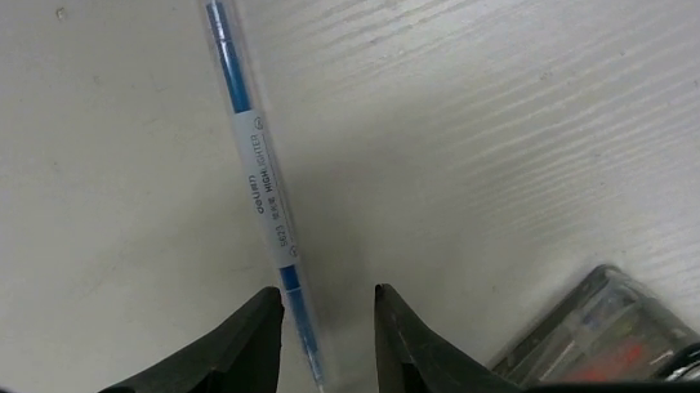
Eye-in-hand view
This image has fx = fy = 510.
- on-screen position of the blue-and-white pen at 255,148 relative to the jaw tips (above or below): above
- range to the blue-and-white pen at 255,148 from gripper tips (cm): 5.0
